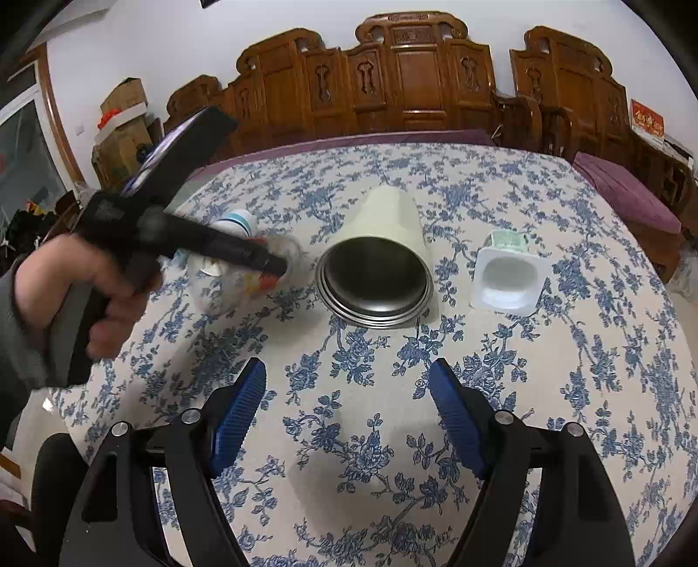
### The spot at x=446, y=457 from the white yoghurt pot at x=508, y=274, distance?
152 millimetres

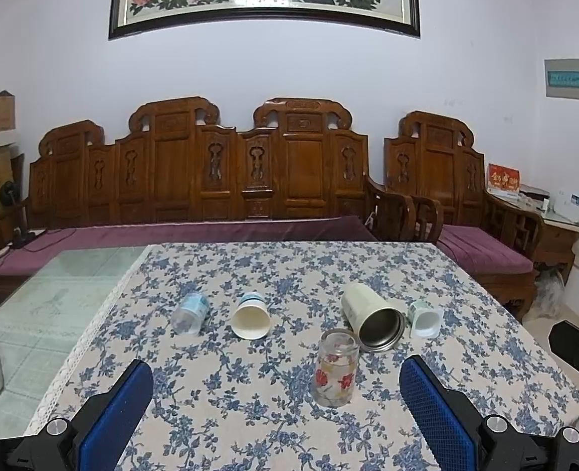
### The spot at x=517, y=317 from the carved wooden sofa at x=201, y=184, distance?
1826 millimetres

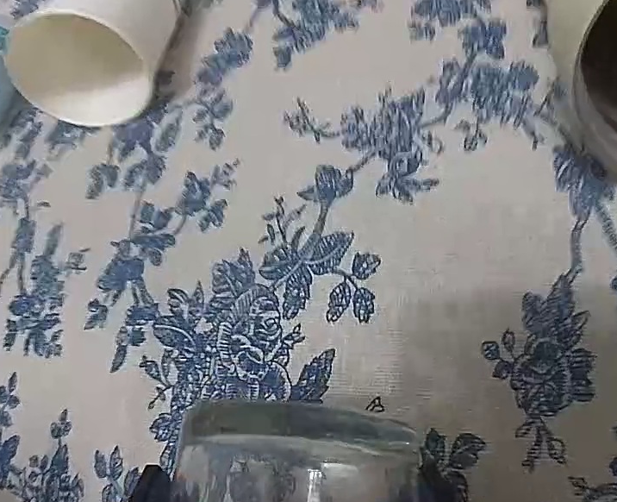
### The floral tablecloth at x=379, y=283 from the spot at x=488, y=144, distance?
58 millimetres

